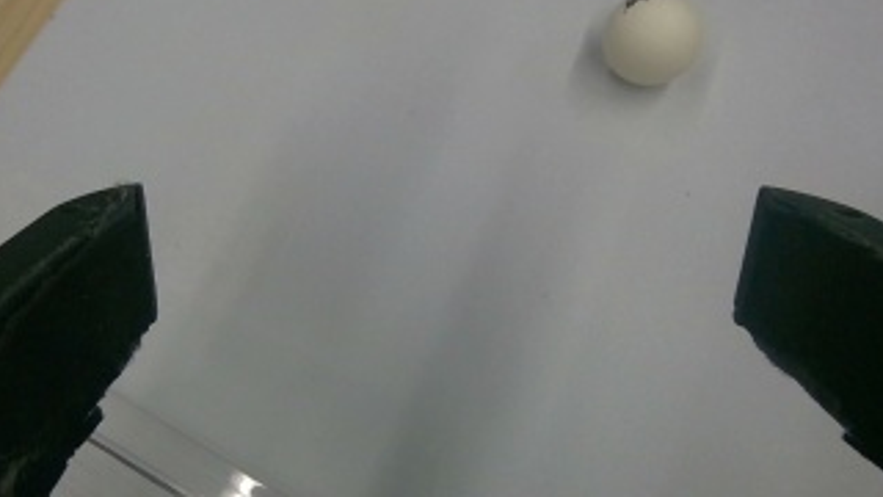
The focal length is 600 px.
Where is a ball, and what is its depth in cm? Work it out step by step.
Pixel: (652, 37)
Opposite edges: (614, 13), (690, 64)
Apparent span = √((690 − 614)² + (64 − 13)²) = 92 px
Real span ≈ 3.7 cm
Distance from the camera = focal length × real span / apparent span = 600 × 3.7 / 92 = 24.1 cm
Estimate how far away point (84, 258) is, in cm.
7.0
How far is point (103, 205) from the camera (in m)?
0.08
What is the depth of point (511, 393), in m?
0.23
